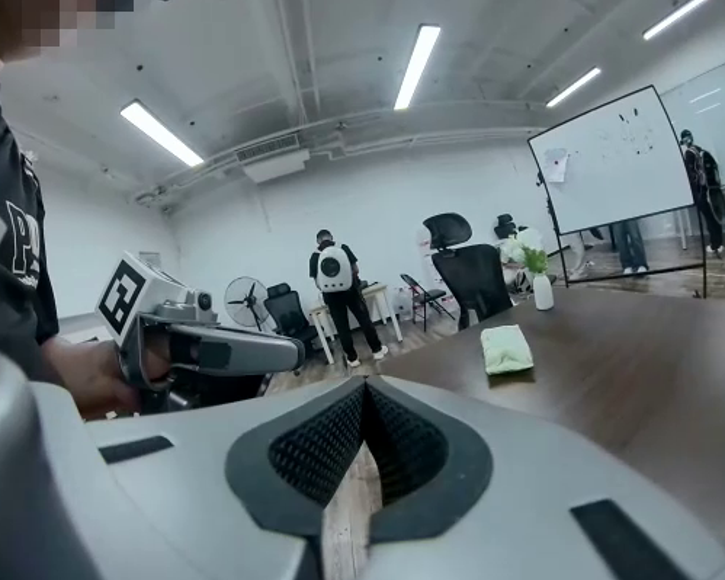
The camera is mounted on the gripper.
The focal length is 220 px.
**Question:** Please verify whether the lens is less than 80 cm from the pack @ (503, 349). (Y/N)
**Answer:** Y

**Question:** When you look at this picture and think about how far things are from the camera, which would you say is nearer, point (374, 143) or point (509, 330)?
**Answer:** It looks like point (509, 330) is nearer.

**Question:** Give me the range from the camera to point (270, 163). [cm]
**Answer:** Roughly 277.4 cm from the viewpoint.

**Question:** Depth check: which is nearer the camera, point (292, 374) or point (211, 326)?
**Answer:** Point (211, 326) is closest.

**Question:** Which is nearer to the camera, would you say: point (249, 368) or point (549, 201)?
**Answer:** Point (249, 368).

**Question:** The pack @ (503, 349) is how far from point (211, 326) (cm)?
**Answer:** I'd say 53.9 cm.

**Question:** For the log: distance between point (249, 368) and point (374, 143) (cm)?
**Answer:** It comes to 378.5 cm.

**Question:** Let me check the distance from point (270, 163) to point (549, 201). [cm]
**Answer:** Around 345.6 cm.

